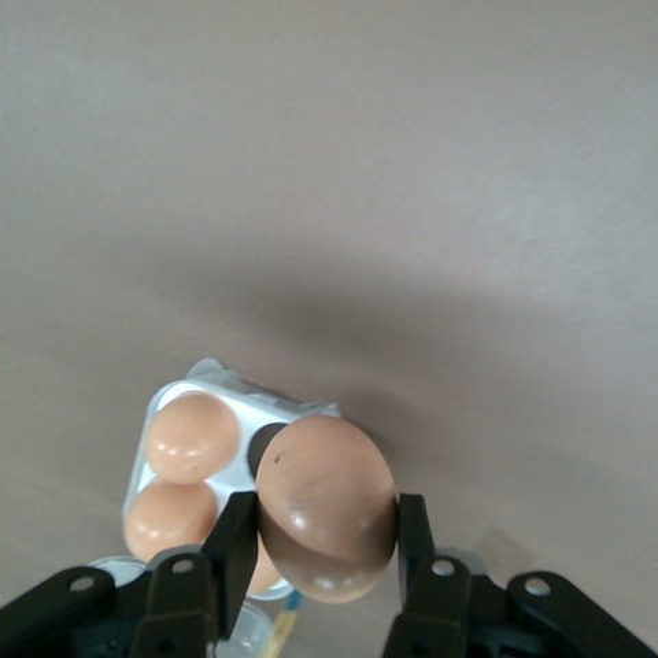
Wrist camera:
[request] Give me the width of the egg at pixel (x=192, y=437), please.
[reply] 4 cm
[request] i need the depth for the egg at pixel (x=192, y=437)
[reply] 25 cm
